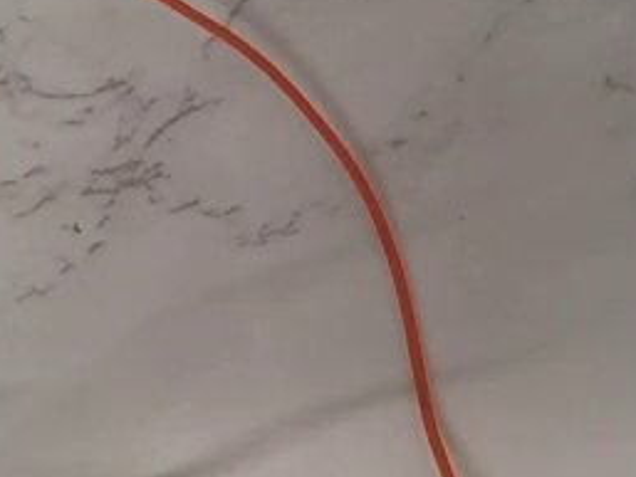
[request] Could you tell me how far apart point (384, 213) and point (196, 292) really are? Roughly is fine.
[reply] 3 centimetres
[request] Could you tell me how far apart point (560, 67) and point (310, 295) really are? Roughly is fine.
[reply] 5 centimetres
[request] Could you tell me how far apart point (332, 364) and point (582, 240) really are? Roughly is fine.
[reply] 4 centimetres
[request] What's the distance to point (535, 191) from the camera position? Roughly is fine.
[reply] 15 centimetres
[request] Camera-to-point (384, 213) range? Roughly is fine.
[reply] 16 centimetres
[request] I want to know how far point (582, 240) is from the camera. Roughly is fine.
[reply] 15 centimetres
